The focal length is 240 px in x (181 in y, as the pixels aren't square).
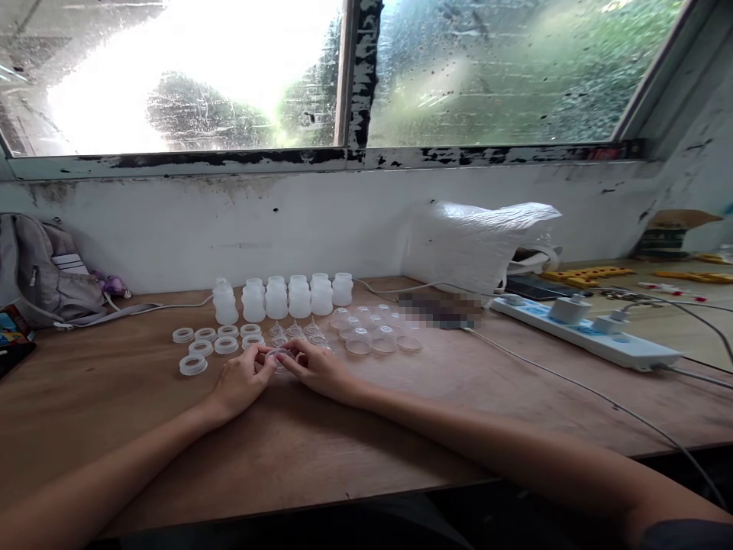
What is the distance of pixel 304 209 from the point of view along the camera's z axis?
66.7cm

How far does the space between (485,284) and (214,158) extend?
75.6 cm

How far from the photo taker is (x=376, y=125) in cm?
411.6

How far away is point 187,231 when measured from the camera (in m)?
0.542

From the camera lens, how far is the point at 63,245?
370 millimetres

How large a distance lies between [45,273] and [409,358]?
81.3cm

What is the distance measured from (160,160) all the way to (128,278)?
1.446 feet

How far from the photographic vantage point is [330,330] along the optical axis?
1.659ft

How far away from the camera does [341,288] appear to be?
61.0 centimetres

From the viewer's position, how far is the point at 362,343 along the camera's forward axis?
1.551ft

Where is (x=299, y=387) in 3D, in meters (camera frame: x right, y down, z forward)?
(-0.089, 0.213, 0.337)

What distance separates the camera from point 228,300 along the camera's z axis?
44.7cm

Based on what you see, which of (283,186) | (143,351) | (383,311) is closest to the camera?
(143,351)

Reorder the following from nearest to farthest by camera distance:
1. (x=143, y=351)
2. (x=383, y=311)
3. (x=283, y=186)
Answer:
(x=143, y=351) < (x=383, y=311) < (x=283, y=186)

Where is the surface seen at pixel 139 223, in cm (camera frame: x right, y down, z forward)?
(-57.1, -18.7, 47.4)

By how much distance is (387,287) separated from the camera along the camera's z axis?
2.596 feet

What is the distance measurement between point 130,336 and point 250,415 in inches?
13.82

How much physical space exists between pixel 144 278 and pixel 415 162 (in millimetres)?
934

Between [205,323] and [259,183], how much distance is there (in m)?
0.485

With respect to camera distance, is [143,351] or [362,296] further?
[362,296]

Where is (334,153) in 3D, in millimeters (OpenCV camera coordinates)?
(-81, -429, 671)

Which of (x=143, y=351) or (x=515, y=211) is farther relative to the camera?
(x=515, y=211)
